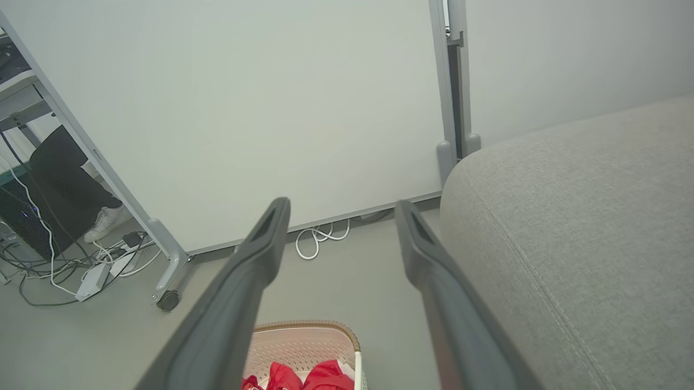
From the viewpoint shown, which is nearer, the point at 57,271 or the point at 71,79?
the point at 71,79

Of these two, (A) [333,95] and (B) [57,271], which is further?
(B) [57,271]

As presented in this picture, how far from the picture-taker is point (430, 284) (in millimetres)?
73

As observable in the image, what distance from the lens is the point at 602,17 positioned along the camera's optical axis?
568 millimetres

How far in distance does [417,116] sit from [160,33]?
2.135 ft

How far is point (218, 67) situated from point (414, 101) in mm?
494

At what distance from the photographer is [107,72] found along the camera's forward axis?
2.074 feet

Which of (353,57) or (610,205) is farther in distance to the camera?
(353,57)

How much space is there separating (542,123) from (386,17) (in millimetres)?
507

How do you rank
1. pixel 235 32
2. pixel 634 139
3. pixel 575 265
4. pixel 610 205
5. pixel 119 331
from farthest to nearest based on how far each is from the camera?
pixel 119 331 → pixel 235 32 → pixel 634 139 → pixel 610 205 → pixel 575 265

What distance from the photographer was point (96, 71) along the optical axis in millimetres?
631

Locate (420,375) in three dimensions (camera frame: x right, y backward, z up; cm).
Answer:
(14.5, -50.0, -35.0)

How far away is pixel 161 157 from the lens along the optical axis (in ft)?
2.48

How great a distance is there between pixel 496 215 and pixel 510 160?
112 mm

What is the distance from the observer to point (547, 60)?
62.6 cm

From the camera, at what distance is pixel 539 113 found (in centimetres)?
69.7

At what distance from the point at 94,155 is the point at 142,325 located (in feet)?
1.77

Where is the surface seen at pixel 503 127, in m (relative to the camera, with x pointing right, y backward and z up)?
(0.438, -0.719, 0.181)

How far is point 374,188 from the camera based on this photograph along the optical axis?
81.9cm

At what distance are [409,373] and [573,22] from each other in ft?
2.79

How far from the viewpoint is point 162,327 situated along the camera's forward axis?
783 millimetres

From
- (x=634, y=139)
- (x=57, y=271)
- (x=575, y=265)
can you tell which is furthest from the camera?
(x=57, y=271)

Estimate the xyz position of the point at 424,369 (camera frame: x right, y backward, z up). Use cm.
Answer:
(15.5, -50.5, -34.2)
